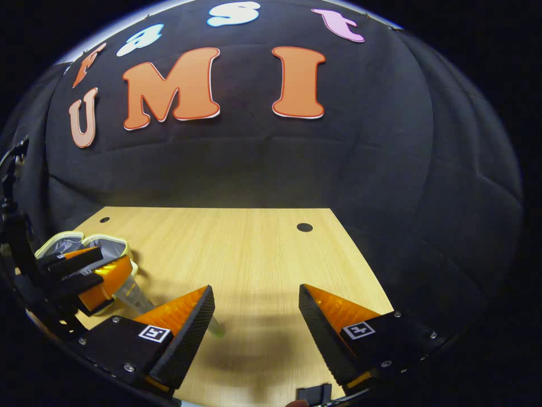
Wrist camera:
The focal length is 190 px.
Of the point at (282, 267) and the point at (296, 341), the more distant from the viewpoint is the point at (282, 267).
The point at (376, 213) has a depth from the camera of 705 millimeters.
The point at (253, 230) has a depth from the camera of 549 millimeters.
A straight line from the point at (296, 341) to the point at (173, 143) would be 670 millimeters long.
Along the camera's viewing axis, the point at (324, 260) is 439 millimeters out.
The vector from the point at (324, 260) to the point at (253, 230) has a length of 236 millimeters.
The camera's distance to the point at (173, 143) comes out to 494 millimeters.
